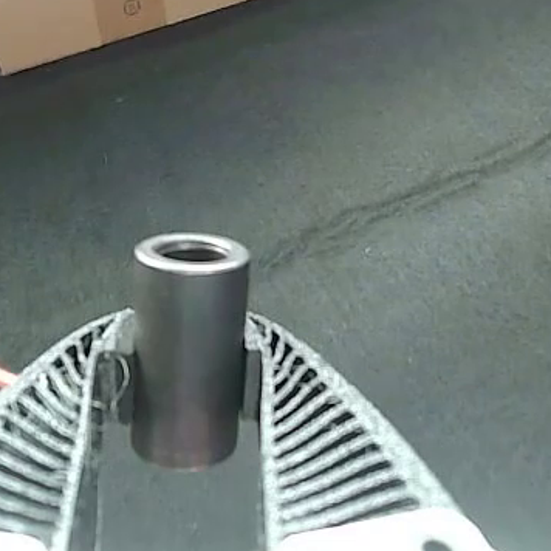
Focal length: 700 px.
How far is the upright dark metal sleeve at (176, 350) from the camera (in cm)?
12.3
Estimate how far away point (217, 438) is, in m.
0.122
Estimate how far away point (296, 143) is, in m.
0.357
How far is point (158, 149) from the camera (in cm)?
36.7
